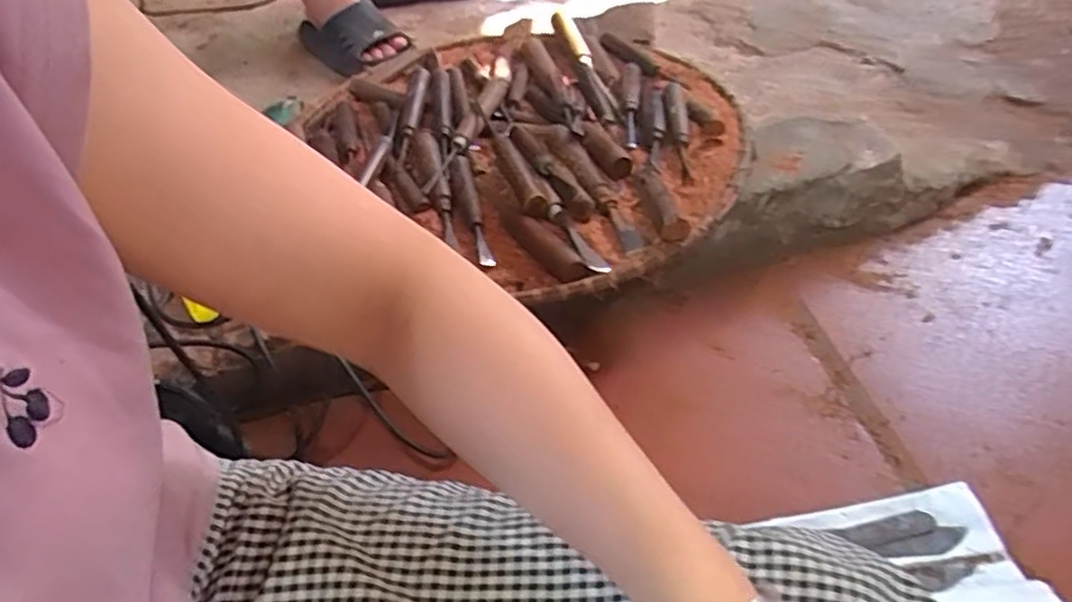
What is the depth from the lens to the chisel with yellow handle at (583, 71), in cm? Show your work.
Edge pixels: (556, 11), (613, 123)
Actual size across the view ≈ 15.3 cm
Size in the image = sqrt((613 - 556)^2 + (123 - 11)^2) = 126 px
Focal length ≈ 690 px
Depth = focal length * actual size / size in the image = 690 * 15.3 / 126 = 83.8 cm
